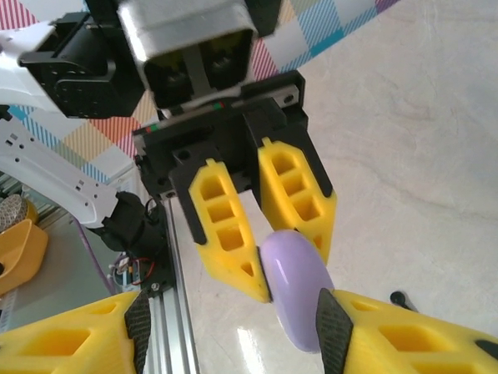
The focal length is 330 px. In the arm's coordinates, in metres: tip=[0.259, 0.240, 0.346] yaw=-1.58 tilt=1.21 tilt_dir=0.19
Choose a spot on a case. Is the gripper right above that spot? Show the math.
Case: pixel (298, 288)
Going straight down, the gripper lands at: (285, 344)
Error right in the image ≈ 0.012 m
Error up in the image ≈ 0.014 m
Image right, in the arm's axes = (cos(yaw), sin(yaw)) = (cos(-1.58), sin(-1.58)) = (-0.009, -1.000)
Image up, in the arm's axes = (-sin(yaw), cos(yaw)) = (1.000, -0.009)
Move = error right * image right + error up * image up = 0.012 * (-0.009, -1.000) + 0.014 * (1.000, -0.009) = (0.014, -0.012) m
Goal = tip + move = (0.259, 0.240) + (0.014, -0.012) = (0.273, 0.228) m
Distance to move = sqrt(0.014^2 + (-0.012)^2) = 0.018 m
Lined up (within 0.02 m)? 0.018 < 0.02, so yes
